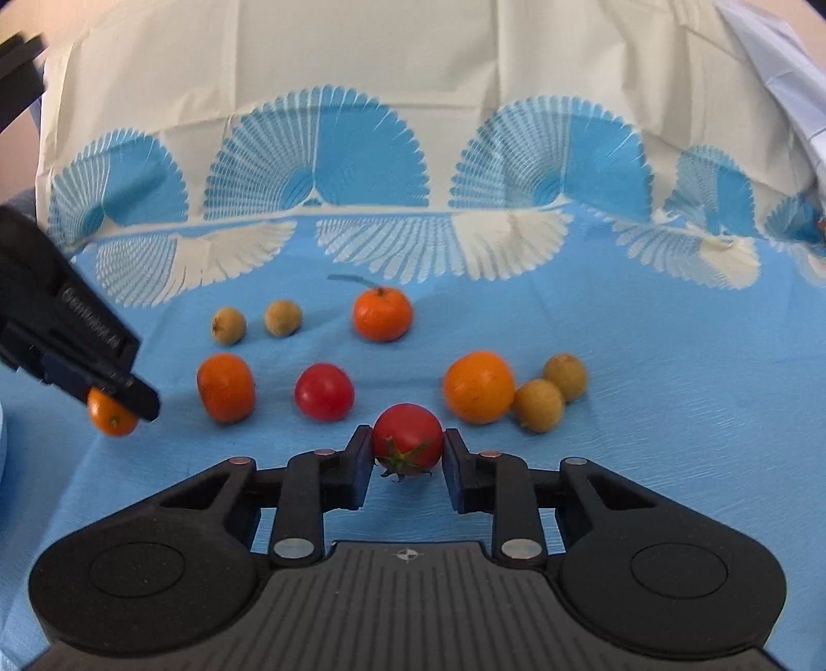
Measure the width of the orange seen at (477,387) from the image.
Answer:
Approximately 0.04 m
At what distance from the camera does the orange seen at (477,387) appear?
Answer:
Approximately 0.18 m
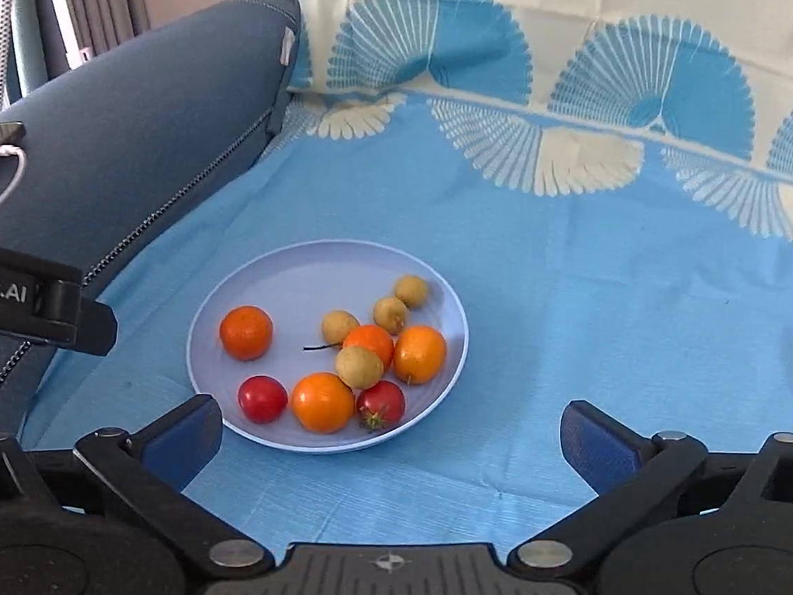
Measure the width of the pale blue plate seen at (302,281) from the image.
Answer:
Approximately 0.19 m
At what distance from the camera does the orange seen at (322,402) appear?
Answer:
Approximately 0.30 m
